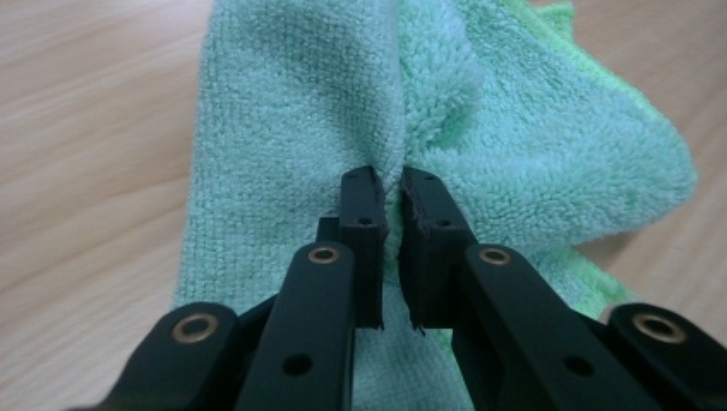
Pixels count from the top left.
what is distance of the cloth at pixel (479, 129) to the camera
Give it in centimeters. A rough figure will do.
approximately 12 centimeters
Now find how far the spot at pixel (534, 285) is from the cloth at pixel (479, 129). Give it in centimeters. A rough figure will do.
approximately 7 centimeters
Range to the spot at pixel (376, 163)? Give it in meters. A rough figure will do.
approximately 0.11 meters
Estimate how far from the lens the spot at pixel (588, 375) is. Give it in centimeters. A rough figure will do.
approximately 5 centimeters
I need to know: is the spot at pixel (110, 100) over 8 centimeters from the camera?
yes
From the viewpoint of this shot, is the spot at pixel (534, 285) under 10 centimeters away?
yes
